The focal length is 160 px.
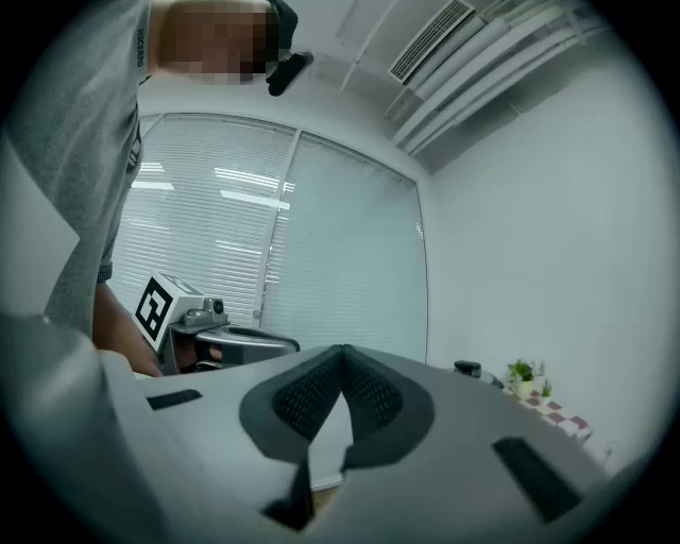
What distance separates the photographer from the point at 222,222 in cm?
64.8

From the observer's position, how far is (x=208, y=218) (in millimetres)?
623

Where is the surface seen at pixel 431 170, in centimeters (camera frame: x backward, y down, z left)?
(-148.3, -108.6, -100.5)

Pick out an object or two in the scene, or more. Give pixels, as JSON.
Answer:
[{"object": "small green plant", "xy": [523, 375]}]

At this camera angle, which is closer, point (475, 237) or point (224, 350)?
point (224, 350)

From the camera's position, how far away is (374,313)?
88.8 cm

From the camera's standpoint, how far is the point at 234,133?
72.8cm

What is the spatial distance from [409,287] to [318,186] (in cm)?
87.4

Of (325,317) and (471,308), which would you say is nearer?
(325,317)

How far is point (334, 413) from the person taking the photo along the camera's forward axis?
673 millimetres

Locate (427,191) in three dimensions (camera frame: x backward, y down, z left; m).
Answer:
(-1.375, -0.751, -0.845)

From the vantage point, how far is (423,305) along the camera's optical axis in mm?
1068

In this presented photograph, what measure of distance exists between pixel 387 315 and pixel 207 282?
3.109 ft

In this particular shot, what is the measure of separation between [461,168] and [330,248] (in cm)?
147.2

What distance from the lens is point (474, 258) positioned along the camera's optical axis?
1039 millimetres

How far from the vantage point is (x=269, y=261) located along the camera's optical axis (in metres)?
0.712

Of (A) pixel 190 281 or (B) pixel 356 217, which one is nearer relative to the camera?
(A) pixel 190 281

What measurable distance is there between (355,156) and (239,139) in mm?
814
